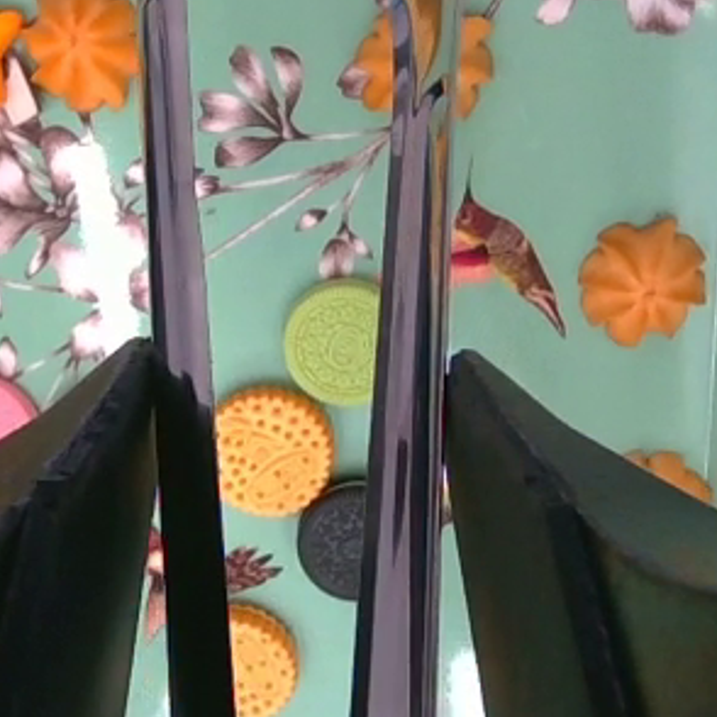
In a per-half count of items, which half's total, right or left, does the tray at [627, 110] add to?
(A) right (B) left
(A) right
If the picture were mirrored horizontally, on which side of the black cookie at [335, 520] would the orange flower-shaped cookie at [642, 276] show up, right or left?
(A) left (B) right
(A) left
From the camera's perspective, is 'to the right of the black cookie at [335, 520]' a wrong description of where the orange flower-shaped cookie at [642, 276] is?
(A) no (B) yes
(A) no
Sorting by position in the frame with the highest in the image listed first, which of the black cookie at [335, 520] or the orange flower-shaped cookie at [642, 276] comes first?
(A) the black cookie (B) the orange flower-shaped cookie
(B) the orange flower-shaped cookie
